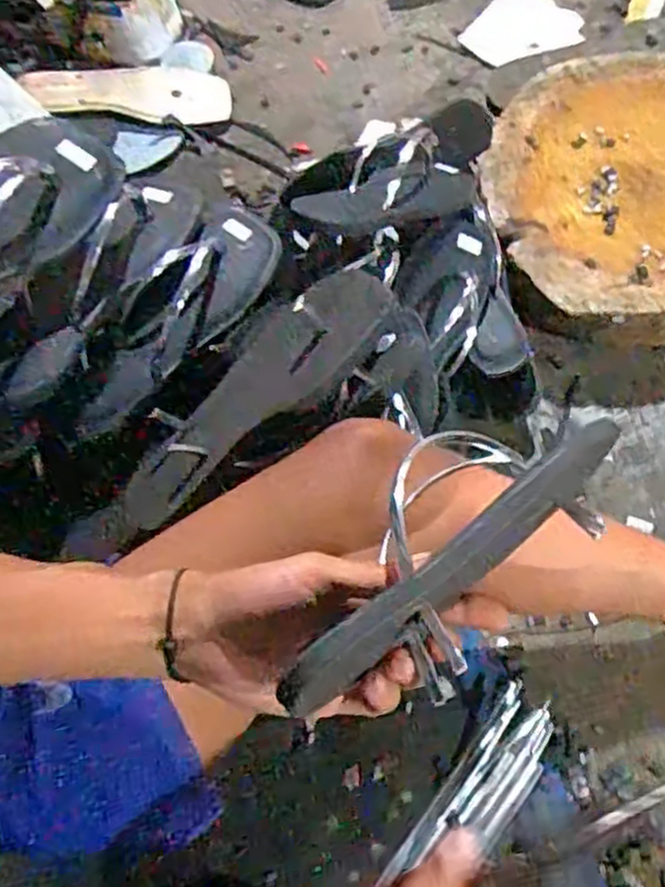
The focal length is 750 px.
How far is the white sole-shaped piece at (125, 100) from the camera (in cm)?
95.2
